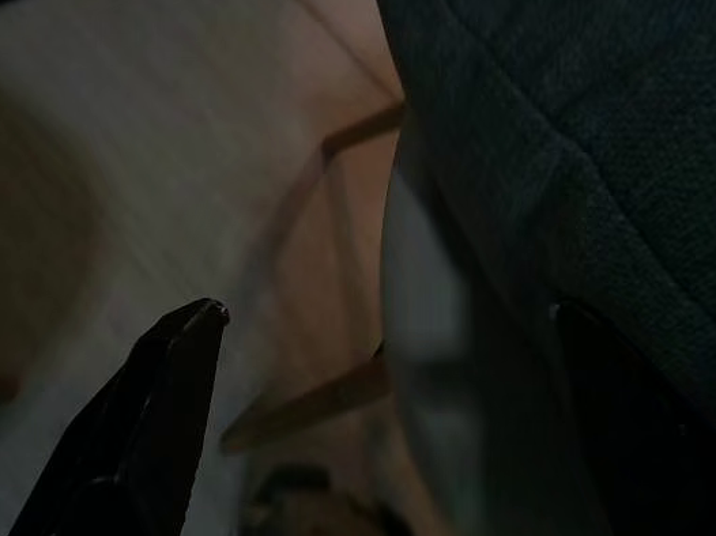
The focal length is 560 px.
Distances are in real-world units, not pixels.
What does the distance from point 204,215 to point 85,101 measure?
0.579 ft

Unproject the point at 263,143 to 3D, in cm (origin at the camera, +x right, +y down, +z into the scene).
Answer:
(-10.7, -14.1, 62.7)

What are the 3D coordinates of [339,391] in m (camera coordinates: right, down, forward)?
(-0.012, 0.082, 0.370)

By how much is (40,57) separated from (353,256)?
1.299ft

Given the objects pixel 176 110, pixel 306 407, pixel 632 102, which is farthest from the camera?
pixel 176 110

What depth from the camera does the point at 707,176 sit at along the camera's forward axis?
0.286ft

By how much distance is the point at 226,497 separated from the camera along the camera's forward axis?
0.512 metres

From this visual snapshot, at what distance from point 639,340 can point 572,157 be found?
35 millimetres

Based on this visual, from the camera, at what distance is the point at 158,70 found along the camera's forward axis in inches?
24.34

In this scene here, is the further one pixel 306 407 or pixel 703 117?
pixel 306 407

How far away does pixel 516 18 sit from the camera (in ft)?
0.431

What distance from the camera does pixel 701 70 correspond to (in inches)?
3.49

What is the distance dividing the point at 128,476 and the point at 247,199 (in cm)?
54.6

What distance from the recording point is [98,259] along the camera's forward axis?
53.2 centimetres

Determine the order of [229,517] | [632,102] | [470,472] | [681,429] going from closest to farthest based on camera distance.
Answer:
[681,429], [632,102], [470,472], [229,517]

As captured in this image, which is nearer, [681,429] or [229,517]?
[681,429]

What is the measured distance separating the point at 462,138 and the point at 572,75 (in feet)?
0.090

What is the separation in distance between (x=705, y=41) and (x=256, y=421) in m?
0.458

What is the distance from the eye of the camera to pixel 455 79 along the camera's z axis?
150 millimetres

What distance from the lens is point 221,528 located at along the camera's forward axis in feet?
1.653

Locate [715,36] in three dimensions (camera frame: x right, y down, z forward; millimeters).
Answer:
(57, -37, 88)

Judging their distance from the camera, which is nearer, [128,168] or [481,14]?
[481,14]

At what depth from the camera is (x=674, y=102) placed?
0.091 metres
